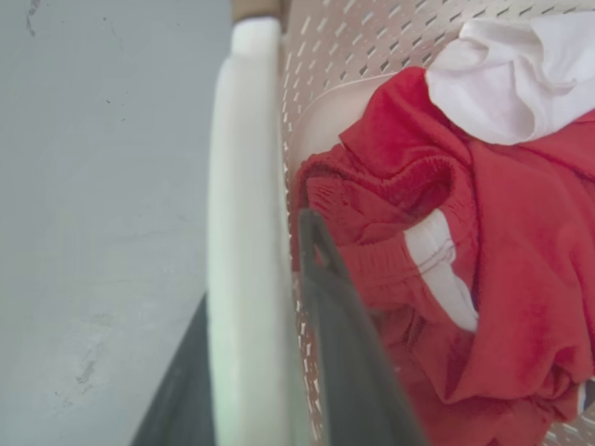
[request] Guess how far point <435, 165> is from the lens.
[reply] Depth: 18.3 centimeters.
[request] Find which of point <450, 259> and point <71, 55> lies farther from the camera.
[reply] Point <71, 55> sits farther back.
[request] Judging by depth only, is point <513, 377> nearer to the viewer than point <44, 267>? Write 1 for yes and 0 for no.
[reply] 1
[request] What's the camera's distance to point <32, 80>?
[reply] Close to 25.2 centimeters.
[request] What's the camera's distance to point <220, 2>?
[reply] 24.6 centimeters.
